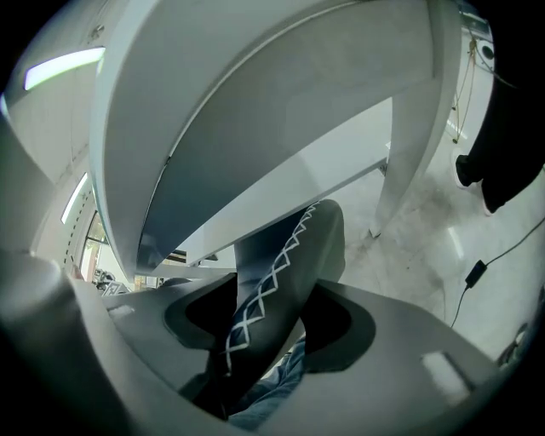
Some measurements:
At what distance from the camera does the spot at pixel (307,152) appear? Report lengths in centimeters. 22.4cm, roughly.
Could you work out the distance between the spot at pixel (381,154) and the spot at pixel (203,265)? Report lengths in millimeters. My estimate is 1777mm.
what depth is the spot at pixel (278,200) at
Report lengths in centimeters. It's 24.1cm away.
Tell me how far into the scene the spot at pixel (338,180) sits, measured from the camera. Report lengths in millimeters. Looks like 181mm.
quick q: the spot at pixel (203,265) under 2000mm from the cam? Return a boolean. true
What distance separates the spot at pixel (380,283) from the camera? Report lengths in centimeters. 46.3cm, roughly.
